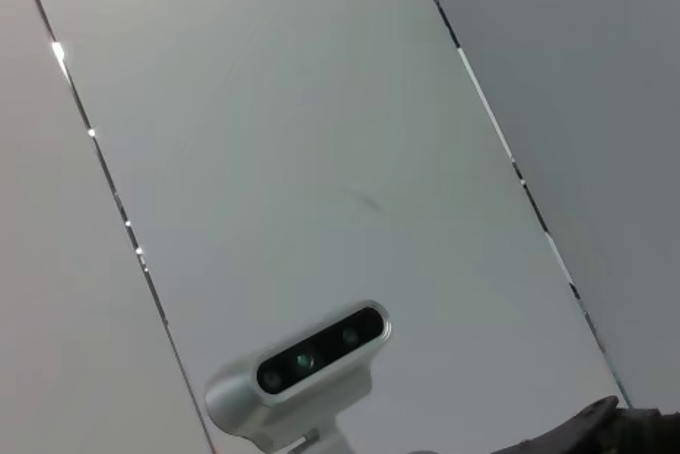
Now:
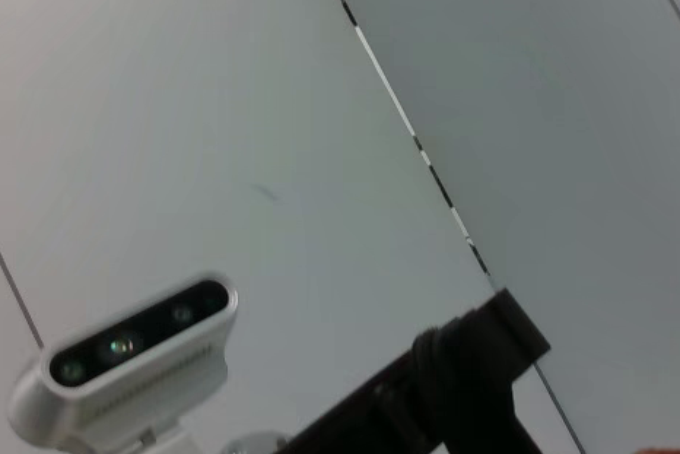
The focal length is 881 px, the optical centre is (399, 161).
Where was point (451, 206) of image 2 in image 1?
[544, 228]
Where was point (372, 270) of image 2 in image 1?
[465, 286]
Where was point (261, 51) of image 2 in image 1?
[372, 77]
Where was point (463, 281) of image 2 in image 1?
[551, 302]
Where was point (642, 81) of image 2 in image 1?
out of view
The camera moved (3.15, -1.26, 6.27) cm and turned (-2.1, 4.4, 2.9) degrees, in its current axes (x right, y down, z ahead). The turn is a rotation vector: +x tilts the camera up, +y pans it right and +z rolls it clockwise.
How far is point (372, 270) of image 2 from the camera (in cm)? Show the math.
Match in image 1: (465, 286)
Lens distortion: small
Without the rotation = (465, 286) rotated by (2.1, -4.4, -2.9) degrees = (402, 251)
Parallax in x = 402 − 372 = 30 px
Pixels from centre = 402 − 399 = 3 px
Depth = (focal length × move right − pixels from centre × move ahead) ÷ parallax = (881 × 3.15 − 3 × 6.27) ÷ 30 = (2775.15 − 18.81) ÷ 30 = 2756.34 ÷ 30 = 91.9 cm
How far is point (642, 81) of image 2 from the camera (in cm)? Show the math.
Match in image 1: out of view, so can't triangulate
Depth by eye ≈ 72.6 cm
